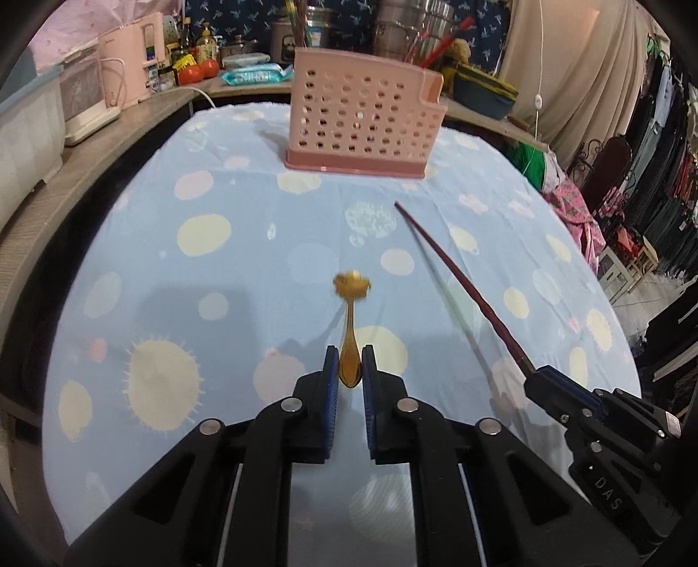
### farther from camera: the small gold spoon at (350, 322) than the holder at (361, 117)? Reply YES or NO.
NO.

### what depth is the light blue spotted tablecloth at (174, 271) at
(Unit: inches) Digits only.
7.3

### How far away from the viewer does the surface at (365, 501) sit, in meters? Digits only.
0.118

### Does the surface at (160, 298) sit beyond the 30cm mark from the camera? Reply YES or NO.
NO.

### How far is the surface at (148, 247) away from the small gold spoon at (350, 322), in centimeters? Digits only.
19.5

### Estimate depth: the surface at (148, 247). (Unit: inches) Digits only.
7.7

